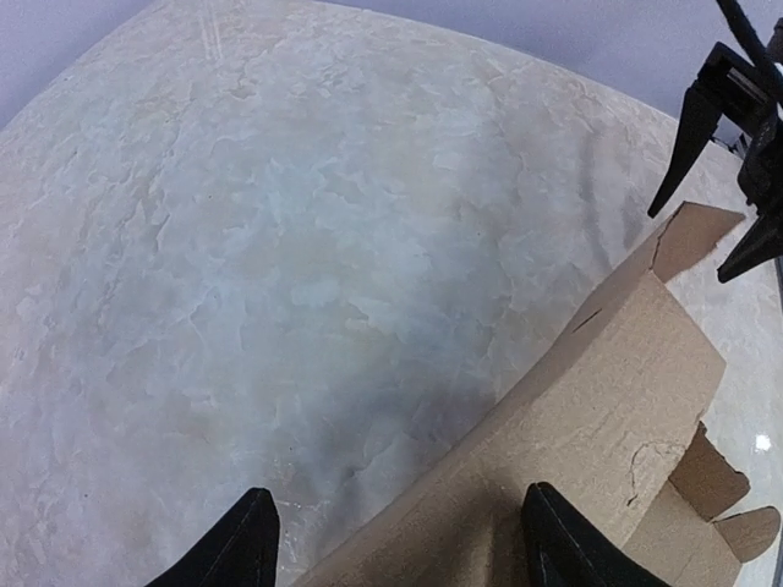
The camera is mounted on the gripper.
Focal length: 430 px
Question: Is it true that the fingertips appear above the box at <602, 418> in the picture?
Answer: no

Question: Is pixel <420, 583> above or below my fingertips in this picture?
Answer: below

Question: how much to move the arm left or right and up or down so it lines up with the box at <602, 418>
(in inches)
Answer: 2 right, 0 up

